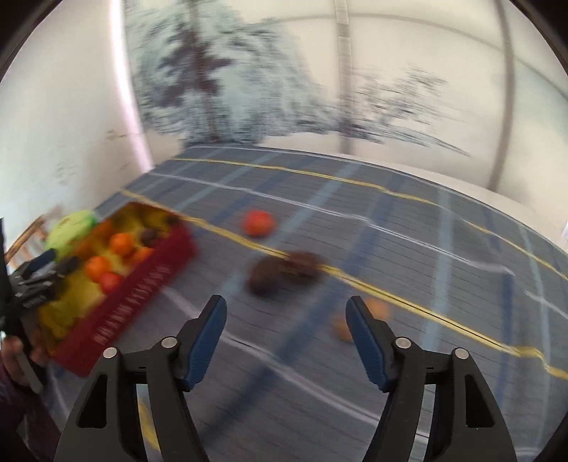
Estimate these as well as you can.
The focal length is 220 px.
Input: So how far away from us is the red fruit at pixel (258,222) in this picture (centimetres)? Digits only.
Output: 26.4
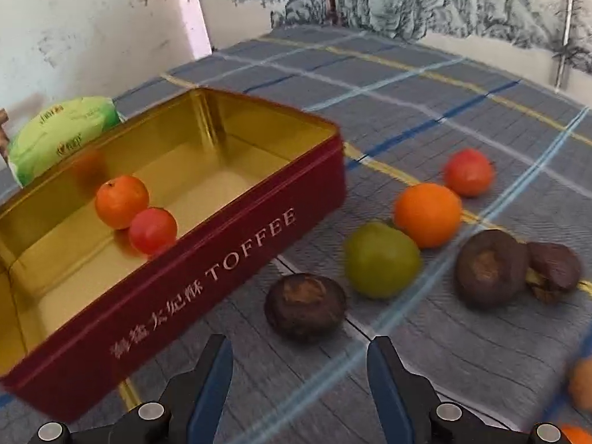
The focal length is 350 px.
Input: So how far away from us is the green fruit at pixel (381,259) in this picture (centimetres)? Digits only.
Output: 15.6
